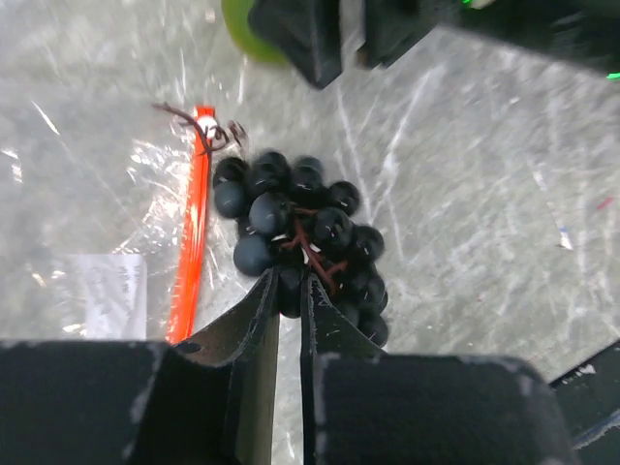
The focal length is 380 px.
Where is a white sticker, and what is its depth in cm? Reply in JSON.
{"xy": [112, 280], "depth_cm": 30.2}
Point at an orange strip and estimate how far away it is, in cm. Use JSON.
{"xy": [195, 228], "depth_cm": 30.0}
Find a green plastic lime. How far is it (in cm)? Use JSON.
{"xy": [250, 46], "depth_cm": 27.9}
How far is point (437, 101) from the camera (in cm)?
31.3
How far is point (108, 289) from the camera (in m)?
0.302
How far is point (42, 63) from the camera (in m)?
0.275
